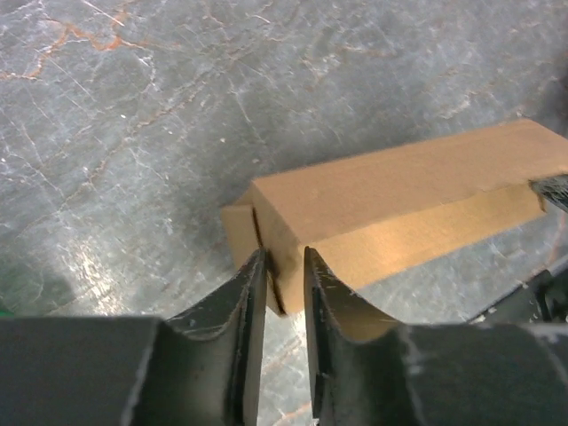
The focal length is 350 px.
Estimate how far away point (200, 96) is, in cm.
23.2
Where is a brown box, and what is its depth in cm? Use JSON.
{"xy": [383, 212], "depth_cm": 15.3}
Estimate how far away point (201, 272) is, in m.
0.232
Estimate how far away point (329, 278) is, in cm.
11.3
